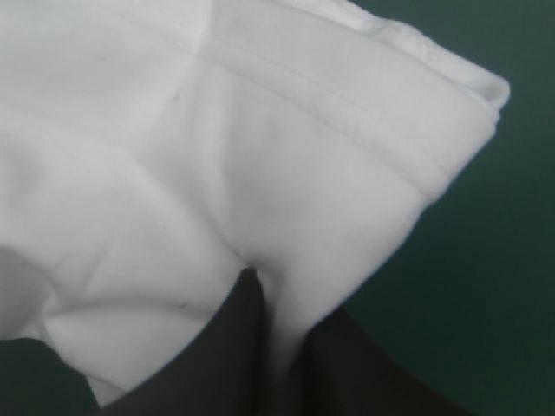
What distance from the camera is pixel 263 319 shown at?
0.329ft

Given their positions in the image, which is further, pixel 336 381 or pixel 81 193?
pixel 81 193

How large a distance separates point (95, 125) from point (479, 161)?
0.15 meters

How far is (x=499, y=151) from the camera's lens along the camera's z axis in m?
0.18

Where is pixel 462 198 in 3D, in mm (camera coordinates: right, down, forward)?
(79, 4, 183)

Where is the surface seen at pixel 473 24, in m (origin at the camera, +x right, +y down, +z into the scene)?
(0.074, -0.062, 0.163)

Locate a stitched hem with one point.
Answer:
(364, 113)

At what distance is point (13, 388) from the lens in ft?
0.72

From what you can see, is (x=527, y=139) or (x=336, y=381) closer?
(x=336, y=381)

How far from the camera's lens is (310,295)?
0.10 m

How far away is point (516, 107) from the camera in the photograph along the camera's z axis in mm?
171

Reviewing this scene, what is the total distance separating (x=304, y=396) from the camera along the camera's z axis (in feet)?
0.32

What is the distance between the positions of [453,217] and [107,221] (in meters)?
0.14

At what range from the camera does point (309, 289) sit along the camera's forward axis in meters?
0.10

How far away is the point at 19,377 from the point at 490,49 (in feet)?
0.86

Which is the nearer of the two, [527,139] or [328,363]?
[328,363]

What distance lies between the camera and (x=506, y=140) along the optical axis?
0.17 metres
